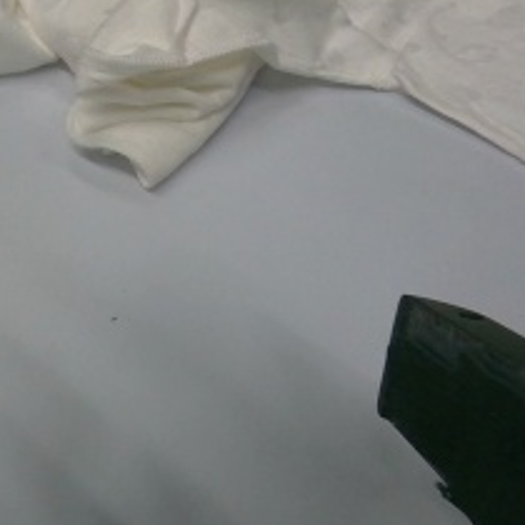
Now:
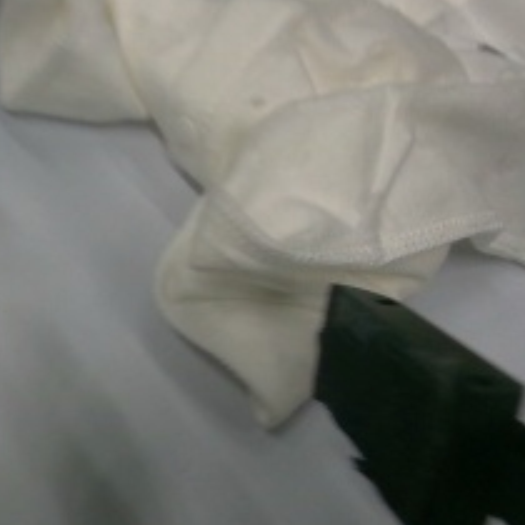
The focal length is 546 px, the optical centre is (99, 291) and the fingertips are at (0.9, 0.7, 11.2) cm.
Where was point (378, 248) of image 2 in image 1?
[182, 57]
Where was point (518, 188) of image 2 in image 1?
[299, 32]
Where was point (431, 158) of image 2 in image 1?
[213, 13]
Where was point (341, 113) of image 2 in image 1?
out of view
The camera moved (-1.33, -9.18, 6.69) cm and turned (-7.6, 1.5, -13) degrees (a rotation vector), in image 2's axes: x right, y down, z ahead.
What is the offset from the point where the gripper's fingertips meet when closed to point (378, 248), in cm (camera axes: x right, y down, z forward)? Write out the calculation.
In image 1: (182, 57)
Lens distortion: small
With the camera's turn undone = (182, 57) rotated by (7.6, -1.5, 13) degrees = (235, -7)
Parallax in y = -7 - 248 = -255 px
Pixels from centre = -7 - 291 = -298 px
Depth = (focal length · move down - pixels from centre · move ahead) / parallax = (546 · (-9.18) - (-298) · 6.69) / (-255) = (-5012.28 - (-1993.62)) / (-255) = -3018.66 / (-255) = 11.8 cm
Right of the camera = (x - centre x) · depth / focal length = (378 - 99) · 11.8 / 546 = 6.0 cm
Down from the camera = (y - centre y) · depth / focal length = (248 - 291) · 11.8 / 546 = -0.9 cm
From the fingertips = (right, down, depth) - fingertips = (6.0, -0.9, 11.8) - (0.9, 0.7, 11.2) = (5.1, -1.6, 0.6) cm
Between the fingers? no
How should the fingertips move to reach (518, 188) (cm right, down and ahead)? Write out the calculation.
In image 1: (299, 32)
Lens distortion: small
With the camera's turn undone = (299, 32) rotated by (7.6, -1.5, 13) degrees = (361, -4)
Parallax in y = -4 - 188 = -192 px
Pixels from centre = -4 - 291 = -295 px
Depth = (focal length · move down - pixels from centre · move ahead) / parallax = (546 · (-9.18) - (-295) · 6.69) / (-192) = (-5012.28 - (-1973.55)) / (-192) = -3038.73 / (-192) = 15.8 cm
Right of the camera ≈ 12.3 cm
Down from the camera ≈ -3.0 cm
From the fingertips = (right, down, depth) - fingertips = (12.3, -3.0, 15.8) - (0.9, 0.7, 11.2) = (11.4, -3.7, 4.6) cm
Between the fingers? no
